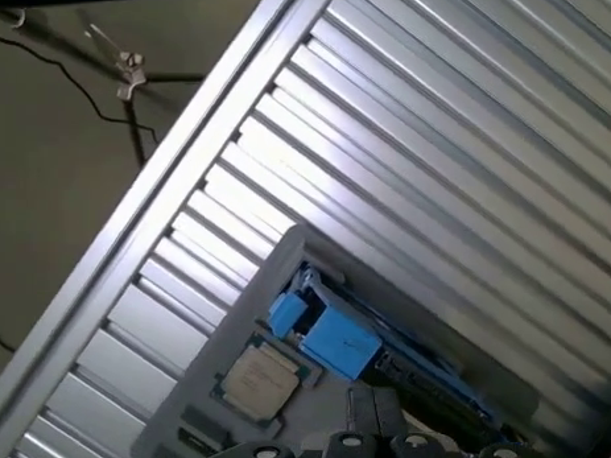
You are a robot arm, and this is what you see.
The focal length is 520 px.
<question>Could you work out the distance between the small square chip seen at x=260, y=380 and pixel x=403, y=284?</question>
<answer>approx 11.7 cm</answer>
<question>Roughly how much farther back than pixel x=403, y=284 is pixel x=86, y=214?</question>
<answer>by 86.4 cm</answer>
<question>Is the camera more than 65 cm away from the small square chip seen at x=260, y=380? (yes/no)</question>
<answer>no</answer>
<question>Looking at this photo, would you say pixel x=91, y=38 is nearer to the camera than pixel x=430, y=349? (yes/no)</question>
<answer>no</answer>
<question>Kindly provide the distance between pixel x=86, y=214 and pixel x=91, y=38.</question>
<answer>Close to 39.9 cm.</answer>
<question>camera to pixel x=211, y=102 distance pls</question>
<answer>Roughly 35.8 cm.</answer>
